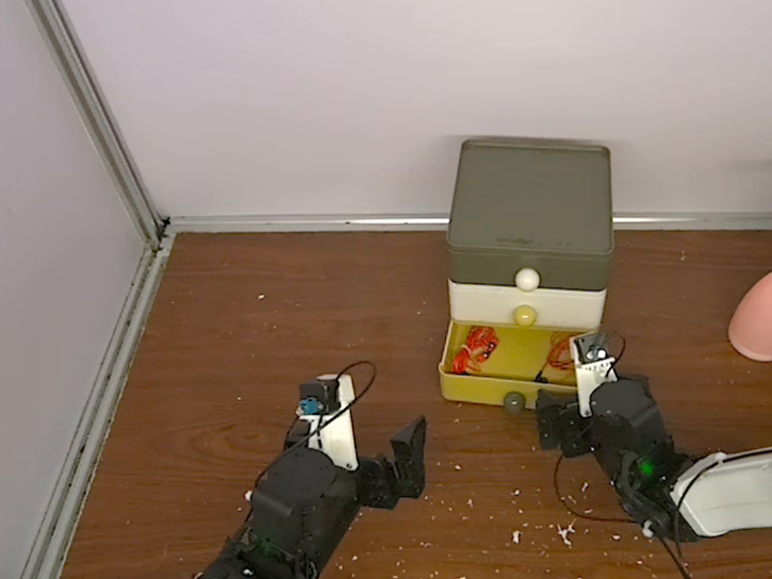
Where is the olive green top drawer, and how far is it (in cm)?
(559, 252), 92.4 cm
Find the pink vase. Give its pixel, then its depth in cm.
(766, 323), 103.1 cm
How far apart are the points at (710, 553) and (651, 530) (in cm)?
20.9
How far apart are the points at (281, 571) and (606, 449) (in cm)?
33.3
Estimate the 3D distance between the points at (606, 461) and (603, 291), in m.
0.230
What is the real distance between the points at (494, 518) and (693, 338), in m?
0.386
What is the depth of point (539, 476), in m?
0.959
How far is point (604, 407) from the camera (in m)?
0.766
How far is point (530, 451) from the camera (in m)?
0.984
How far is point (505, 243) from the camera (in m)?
0.928
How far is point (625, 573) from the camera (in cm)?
88.5
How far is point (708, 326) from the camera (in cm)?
110.5
